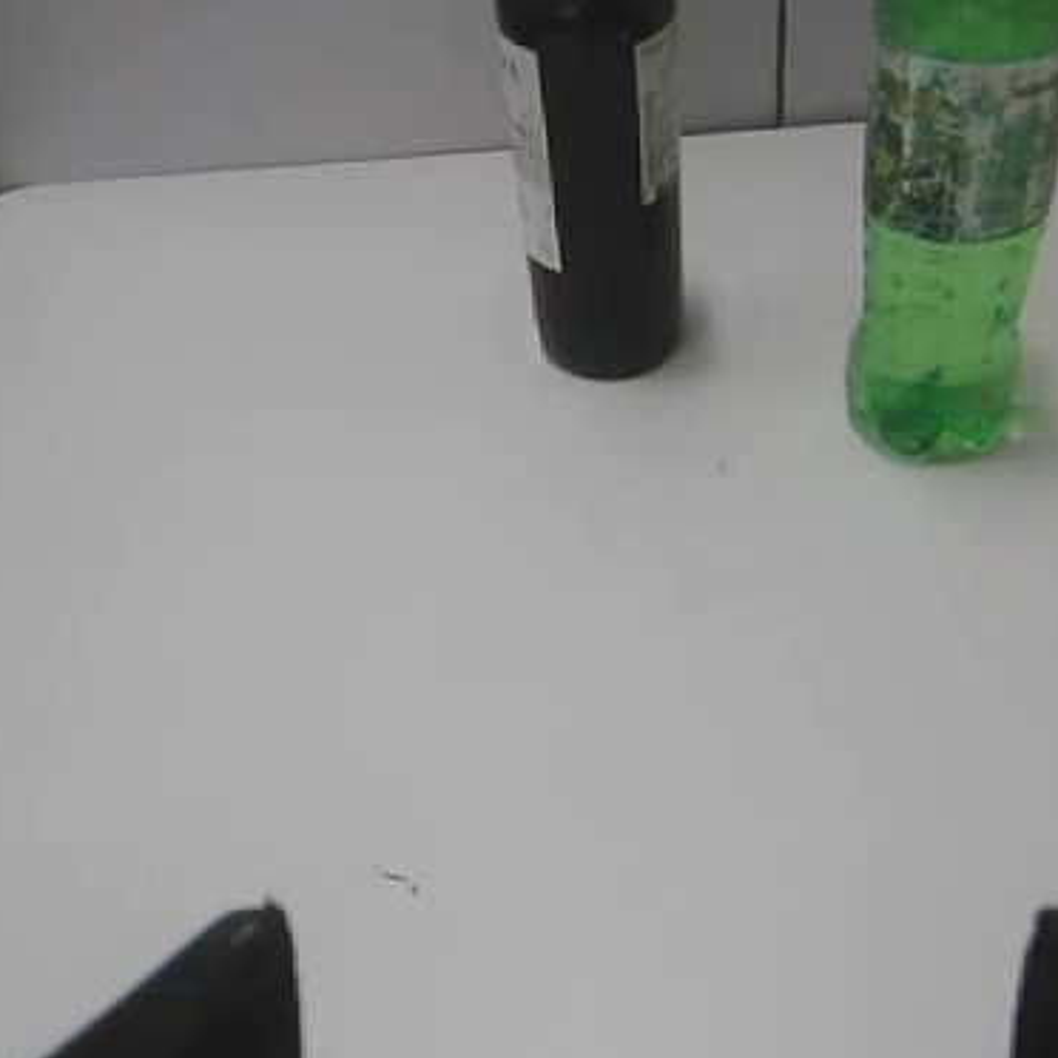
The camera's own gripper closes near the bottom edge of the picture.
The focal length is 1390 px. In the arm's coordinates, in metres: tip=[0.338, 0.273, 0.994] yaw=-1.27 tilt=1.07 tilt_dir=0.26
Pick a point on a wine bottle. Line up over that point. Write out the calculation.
Wine bottle: pixel (595, 200)
Going straight down, the gripper lands: below the image
Gap right in the image ≈ -0.004 m
Gap up in the image ≈ 0.364 m
Image right, in the arm's axes = (cos(yaw), sin(yaw)) = (cos(-1.27), sin(-1.27)) = (0.296, -0.955)
Image up, in the arm's axes = (-sin(yaw), cos(yaw)) = (0.955, 0.296)
Move = gap right × image right + gap up × image up = -0.004 × (0.296, -0.955) + 0.364 × (0.955, 0.296) = (0.346, 0.112) m
New position = tip + move = (0.338, 0.273) + (0.346, 0.112) = (0.684, 0.385) m
Distance to move = √(0.346² + 0.112²) = 0.364 m
Lined up to begin with (within 0.02 m)? 0.364 ≥ 0.02, so no
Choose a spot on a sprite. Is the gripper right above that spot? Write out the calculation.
Sprite: pixel (951, 240)
Going straight down, the gripper lands: below the image
Gap right in the image ≈ 0.100 m
Gap up in the image ≈ 0.310 m
Image right, in the arm's axes = (cos(yaw), sin(yaw)) = (cos(-1.27), sin(-1.27)) = (0.296, -0.955)
Image up, in the arm's axes = (-sin(yaw), cos(yaw)) = (0.955, 0.296)
Move = gap right × image right + gap up × image up = 0.100 × (0.296, -0.955) + 0.310 × (0.955, 0.296) = (0.326, -0.004) m
New position = tip + move = (0.338, 0.273) + (0.326, -0.004) = (0.664, 0.269) m
Distance to move = √(0.326² + (-0.004)²) = 0.326 m
Lined up (within 0.02 m)? 0.326 ≥ 0.02, so no
